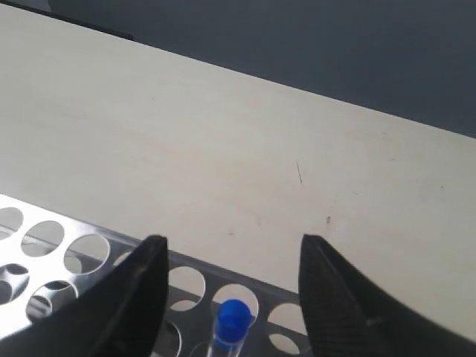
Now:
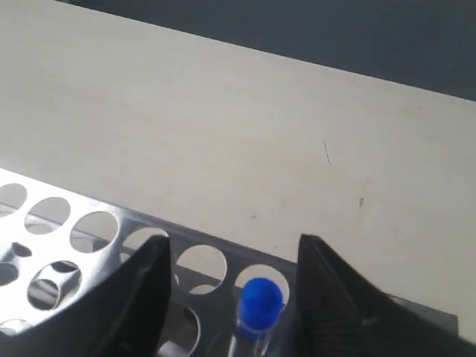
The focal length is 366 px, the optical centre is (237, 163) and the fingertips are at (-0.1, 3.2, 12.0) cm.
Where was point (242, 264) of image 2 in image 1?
[219, 284]
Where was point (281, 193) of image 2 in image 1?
[256, 211]
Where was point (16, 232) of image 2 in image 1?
[14, 254]
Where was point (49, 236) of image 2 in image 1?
[44, 258]
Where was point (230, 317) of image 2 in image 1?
[207, 330]
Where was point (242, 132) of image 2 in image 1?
[220, 152]
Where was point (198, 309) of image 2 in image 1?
[179, 324]
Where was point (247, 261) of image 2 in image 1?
[223, 281]
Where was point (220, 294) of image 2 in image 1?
[199, 310]
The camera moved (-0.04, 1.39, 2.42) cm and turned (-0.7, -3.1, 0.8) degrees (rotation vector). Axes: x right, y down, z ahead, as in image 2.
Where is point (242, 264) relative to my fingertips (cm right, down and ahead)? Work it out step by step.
Same point in image 1: (219, 284)
Lens distortion: small
Corrected for the turn = (219, 284) rotated by (0.7, 3.1, -0.8) degrees = (240, 279)
Disparity in y = 279 - 264 = 15 px
Pixels from centre = 279 - 163 = 116 px
Depth = (focal length * move down - pixels from centre * move ahead) / disparity = (366 * 1.39 - 116 * 2.42) / 15 = (508.74 - 280.72) / 15 = 228.02 / 15 = 15.2 cm
Right of the camera = (x - centre x) * depth / focal length = (242 - 237) * 15.2 / 366 = 0.2 cm
Down from the camera = (y - centre y) * depth / focal length = (264 - 163) * 15.2 / 366 = 4.2 cm
Offset = (right, down, depth) - fingertips = (0.2, 4.2, 15.2) - (-0.1, 3.2, 12.0) = (0.3, 1.0, 3.2) cm
Would closing now pinch that exact spot? no
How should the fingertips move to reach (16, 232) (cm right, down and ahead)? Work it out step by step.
Same point in image 1: (14, 254)
Lens distortion: small
Corrected for the turn = (14, 254) rotated by (0.7, 3.1, -0.8) degrees = (42, 249)
Disparity in x = 42 - 16 = 26 px
Pixels from centre = 42 - 237 = -195 px
Depth = (focal length * move right - pixels from centre * move ahead) / disparity = (366 * (-0.04) - (-195) * 2.42) / 26 = (-14.64 - (-471.9)) / 26 = 457.26 / 26 = 17.6 cm
Right of the camera = (x - centre x) * depth / focal length = (16 - 237) * 17.6 / 366 = -10.6 cm
Down from the camera = (y - centre y) * depth / focal length = (232 - 163) * 17.6 / 366 = 3.3 cm
Offset = (right, down, depth) - fingertips = (-10.6, 3.3, 17.6) - (-0.1, 3.2, 12.0) = (-10.5, 0.1, 5.6) cm
Would closing now pinch that exact spot? no
